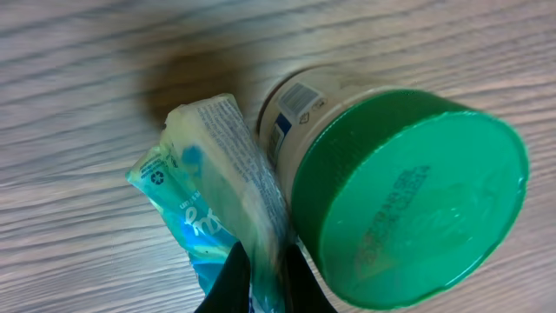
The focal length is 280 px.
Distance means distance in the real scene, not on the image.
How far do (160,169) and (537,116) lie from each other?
0.777ft

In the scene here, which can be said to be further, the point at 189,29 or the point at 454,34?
the point at 454,34

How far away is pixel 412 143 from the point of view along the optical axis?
0.214ft

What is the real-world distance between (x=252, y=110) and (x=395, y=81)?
8.0cm

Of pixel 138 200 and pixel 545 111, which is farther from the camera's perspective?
pixel 545 111

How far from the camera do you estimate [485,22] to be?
151 millimetres

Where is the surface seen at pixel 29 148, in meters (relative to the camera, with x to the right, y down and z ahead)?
(-0.107, -0.003, 0.122)

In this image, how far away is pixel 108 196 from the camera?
5.47 inches

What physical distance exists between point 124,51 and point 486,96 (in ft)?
0.659

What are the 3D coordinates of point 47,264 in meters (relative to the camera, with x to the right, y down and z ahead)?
(-0.119, 0.057, 0.146)

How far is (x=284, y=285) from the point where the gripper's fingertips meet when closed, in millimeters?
15

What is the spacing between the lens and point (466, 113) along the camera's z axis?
6.6cm

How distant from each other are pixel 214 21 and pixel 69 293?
0.165m

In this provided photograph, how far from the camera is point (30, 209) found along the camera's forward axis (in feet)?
0.434

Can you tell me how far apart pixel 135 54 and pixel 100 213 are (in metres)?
0.081

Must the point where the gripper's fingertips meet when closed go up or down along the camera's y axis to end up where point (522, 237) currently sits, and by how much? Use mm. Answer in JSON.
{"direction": "down", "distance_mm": 36}

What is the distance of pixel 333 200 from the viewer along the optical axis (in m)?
0.068

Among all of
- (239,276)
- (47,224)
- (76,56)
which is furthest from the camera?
(47,224)

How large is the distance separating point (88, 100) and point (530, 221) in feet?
1.065

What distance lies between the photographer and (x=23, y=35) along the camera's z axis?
10.7cm

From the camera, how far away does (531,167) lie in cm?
20.7

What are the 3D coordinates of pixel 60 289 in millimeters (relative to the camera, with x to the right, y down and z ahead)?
(-118, 73, 153)

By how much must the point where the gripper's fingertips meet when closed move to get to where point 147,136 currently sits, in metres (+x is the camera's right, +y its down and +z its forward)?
(-0.060, -0.044, 0.038)

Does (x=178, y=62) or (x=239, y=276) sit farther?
(x=178, y=62)

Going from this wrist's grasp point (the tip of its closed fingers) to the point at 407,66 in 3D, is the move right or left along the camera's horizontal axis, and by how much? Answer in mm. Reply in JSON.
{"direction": "right", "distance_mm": 71}

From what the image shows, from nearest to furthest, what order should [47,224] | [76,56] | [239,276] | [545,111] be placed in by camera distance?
[239,276], [76,56], [47,224], [545,111]

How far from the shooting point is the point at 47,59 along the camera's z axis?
111mm
